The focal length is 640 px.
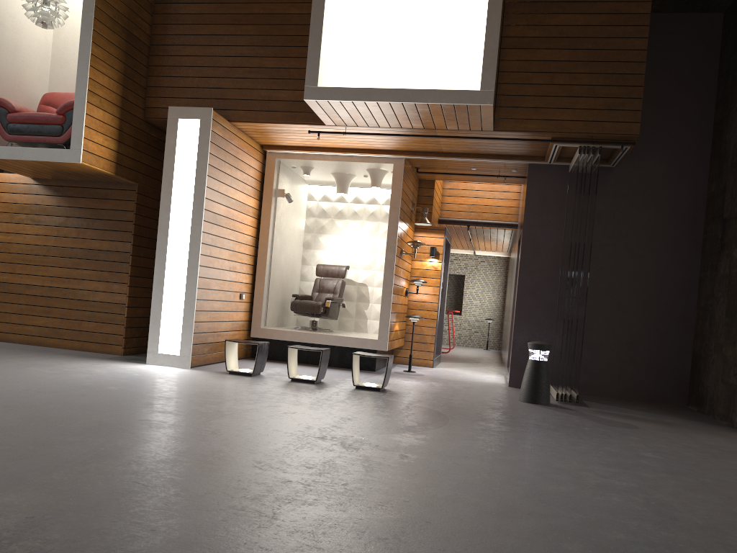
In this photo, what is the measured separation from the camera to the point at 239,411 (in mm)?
5097

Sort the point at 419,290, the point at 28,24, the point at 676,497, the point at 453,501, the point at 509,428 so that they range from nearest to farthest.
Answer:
the point at 453,501 < the point at 676,497 < the point at 509,428 < the point at 28,24 < the point at 419,290

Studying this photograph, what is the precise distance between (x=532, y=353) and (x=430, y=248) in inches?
144

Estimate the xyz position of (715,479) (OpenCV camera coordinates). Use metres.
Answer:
(2.28, 1.13, 4.19)

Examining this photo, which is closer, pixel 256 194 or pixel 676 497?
pixel 676 497

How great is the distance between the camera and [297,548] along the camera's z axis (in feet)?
7.93

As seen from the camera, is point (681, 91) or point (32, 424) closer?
point (32, 424)

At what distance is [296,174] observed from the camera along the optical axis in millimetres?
10169

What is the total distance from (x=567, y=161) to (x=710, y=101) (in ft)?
6.49

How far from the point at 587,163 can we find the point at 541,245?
1.30 meters

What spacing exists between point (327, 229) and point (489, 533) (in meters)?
8.39

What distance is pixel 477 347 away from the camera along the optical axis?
18.0 m

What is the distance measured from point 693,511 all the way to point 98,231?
24.6ft

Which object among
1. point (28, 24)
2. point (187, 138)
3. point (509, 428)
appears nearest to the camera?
point (509, 428)

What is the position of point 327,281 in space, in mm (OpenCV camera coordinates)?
(-667, -427, 10275)

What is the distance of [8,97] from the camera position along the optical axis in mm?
7863

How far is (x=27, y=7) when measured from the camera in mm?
7443

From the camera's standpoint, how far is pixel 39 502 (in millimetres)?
2654

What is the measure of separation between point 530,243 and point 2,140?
22.4ft

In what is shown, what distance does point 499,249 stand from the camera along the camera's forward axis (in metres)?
15.2

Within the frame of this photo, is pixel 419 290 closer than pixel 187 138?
No

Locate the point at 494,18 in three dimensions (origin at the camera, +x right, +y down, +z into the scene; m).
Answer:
(1.27, -2.93, 6.44)

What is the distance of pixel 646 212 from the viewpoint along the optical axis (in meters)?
8.34
